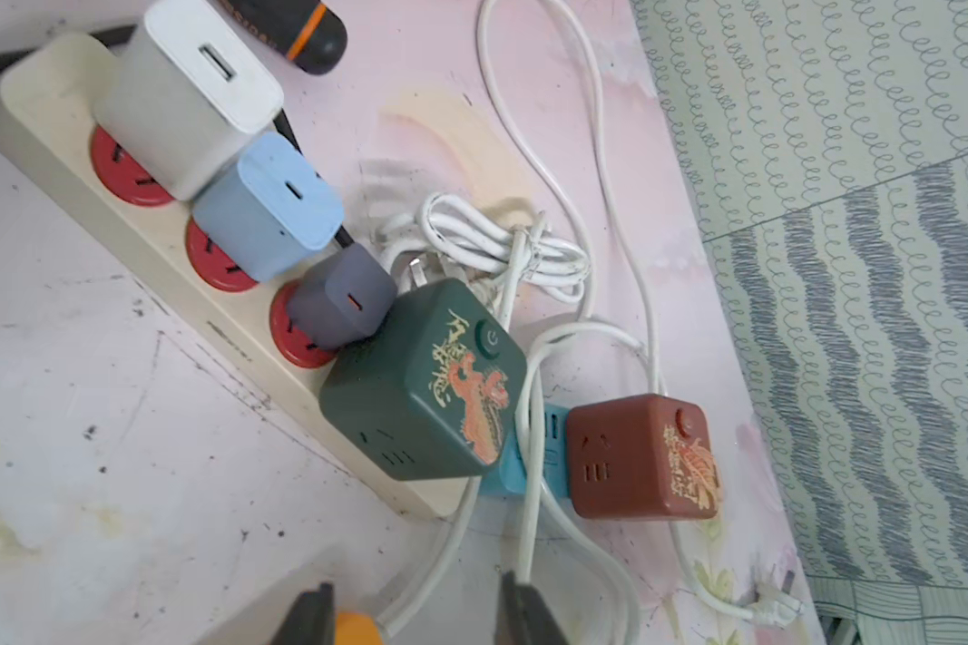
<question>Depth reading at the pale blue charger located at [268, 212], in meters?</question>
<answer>0.216 metres</answer>
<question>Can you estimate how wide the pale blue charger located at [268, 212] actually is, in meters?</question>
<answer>0.041 metres</answer>
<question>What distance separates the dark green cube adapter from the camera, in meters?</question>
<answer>0.220 metres</answer>
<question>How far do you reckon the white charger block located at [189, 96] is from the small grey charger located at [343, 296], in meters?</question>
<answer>0.086 metres</answer>
